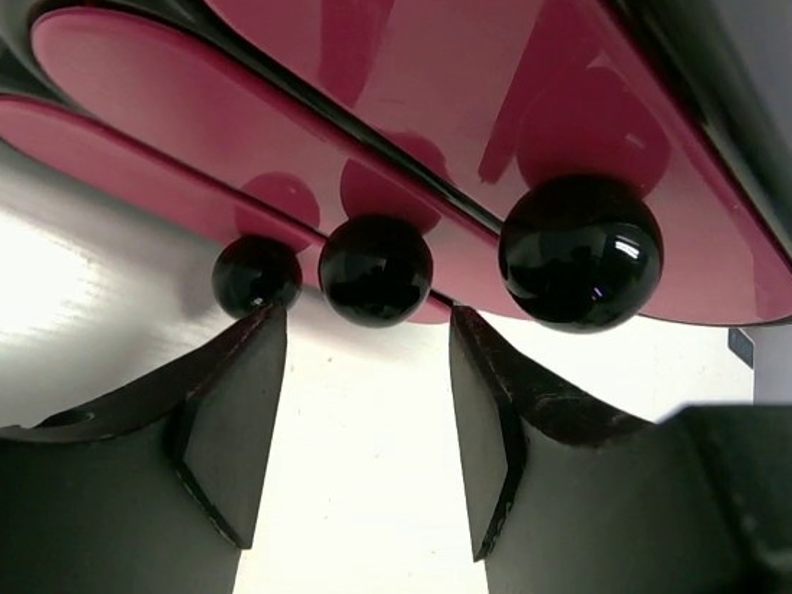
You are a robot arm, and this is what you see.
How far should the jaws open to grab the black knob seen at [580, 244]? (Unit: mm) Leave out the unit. 29
